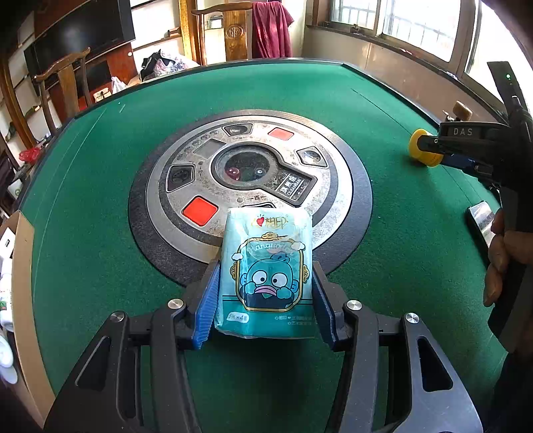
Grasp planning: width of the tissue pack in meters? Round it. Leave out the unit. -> 0.05
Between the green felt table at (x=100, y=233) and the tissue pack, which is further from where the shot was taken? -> green felt table
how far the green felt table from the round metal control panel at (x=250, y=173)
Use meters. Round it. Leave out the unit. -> 0.15
